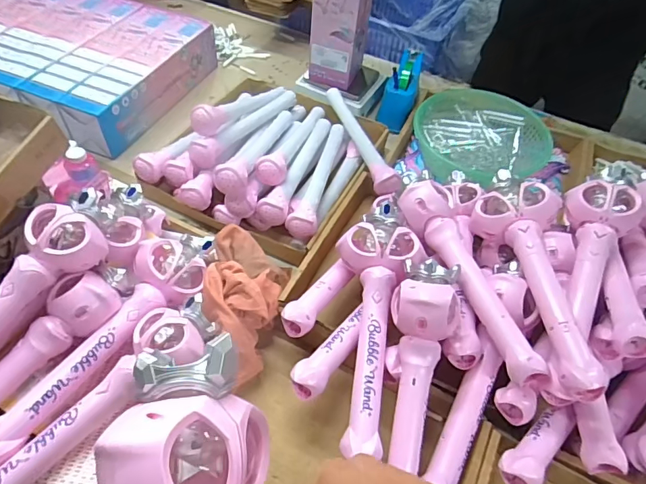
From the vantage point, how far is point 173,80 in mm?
1034

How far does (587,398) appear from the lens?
0.526 m

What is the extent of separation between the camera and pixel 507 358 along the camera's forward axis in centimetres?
56.2

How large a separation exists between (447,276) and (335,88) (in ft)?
1.871

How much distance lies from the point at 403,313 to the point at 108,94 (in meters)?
0.730

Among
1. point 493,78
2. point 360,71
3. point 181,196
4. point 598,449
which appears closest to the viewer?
point 598,449

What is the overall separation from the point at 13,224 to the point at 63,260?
106 mm

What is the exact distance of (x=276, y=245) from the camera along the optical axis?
2.534ft

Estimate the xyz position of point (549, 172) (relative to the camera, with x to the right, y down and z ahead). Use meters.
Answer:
(0.493, -0.150, 0.986)

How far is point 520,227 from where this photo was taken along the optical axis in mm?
663

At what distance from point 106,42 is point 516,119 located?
920 mm

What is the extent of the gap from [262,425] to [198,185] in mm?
574

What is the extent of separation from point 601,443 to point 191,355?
1.644 ft

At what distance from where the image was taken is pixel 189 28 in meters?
1.067

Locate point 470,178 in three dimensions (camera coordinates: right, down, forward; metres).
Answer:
(0.275, -0.118, 0.850)

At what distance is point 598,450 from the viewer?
0.532 metres

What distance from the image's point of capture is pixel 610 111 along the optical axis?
1.154 meters

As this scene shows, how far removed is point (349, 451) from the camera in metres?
0.534

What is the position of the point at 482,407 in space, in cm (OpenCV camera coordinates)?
(20.6, 21.4, 58.8)

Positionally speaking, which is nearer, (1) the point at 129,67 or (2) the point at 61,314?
(2) the point at 61,314

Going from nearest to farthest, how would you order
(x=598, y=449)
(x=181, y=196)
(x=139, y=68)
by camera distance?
1. (x=598, y=449)
2. (x=181, y=196)
3. (x=139, y=68)

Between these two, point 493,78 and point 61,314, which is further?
point 493,78

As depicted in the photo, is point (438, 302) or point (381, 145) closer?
point (438, 302)
